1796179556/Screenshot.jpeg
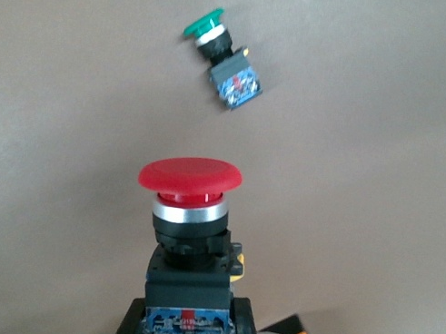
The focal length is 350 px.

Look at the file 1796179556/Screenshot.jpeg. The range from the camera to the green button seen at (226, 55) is 0.304 meters.
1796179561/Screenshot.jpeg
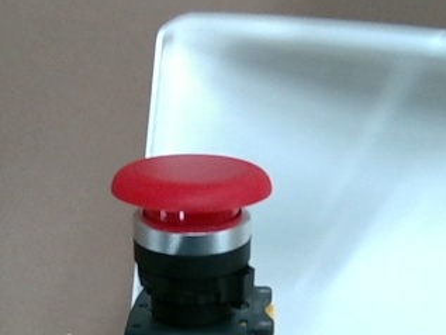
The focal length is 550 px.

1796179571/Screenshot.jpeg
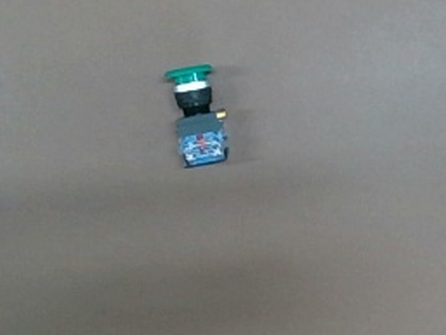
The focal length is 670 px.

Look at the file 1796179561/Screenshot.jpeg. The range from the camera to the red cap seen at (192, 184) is 0.128 meters.
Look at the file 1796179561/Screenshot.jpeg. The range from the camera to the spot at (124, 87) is 0.336 meters.
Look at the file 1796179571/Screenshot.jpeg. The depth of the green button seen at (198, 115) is 0.540 meters.
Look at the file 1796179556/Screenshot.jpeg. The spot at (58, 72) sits 0.319 meters from the camera.
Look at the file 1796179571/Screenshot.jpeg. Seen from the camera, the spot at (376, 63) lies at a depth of 0.537 meters.
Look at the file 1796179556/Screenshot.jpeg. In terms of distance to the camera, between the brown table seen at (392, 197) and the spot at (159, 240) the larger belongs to the brown table seen at (392, 197).
